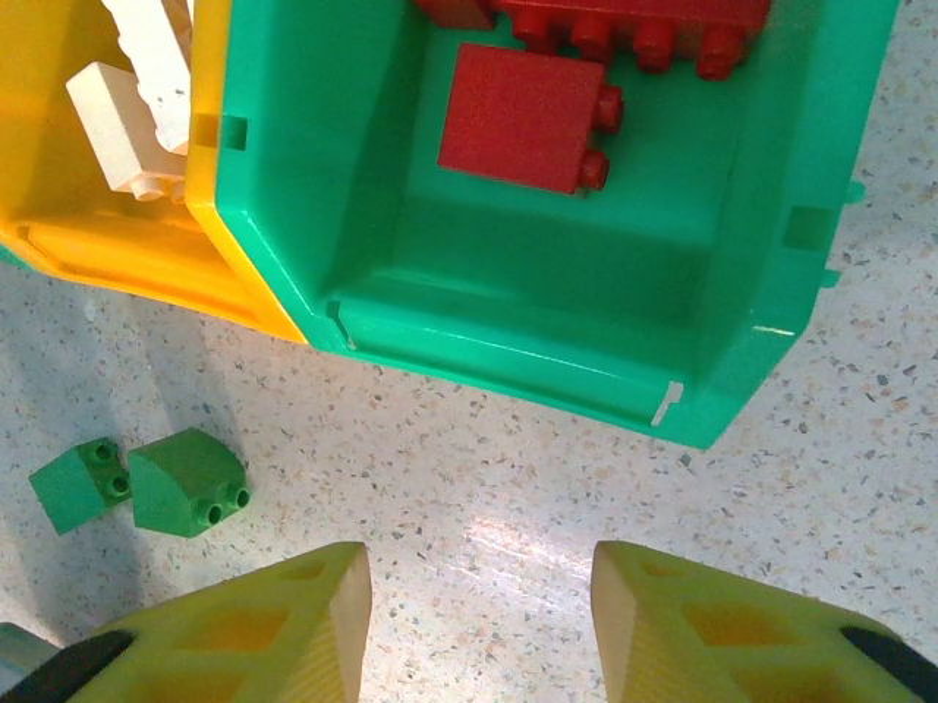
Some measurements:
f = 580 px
[request] What's the distance between the gripper's fingertips and the small green curved brick at pixel (186, 476)? A rough figure will do. Tell me briefly.
[reply] My estimate: 166 millimeters.
[request] How would the gripper need to translate, in its own coordinates, for its tips to touch the red lego at pixel (525, 110)? A rough figure will do. Answer in a sentence.
[reply] Go 12 millimeters to the right, 64 millimeters up and 90 millimeters forward.
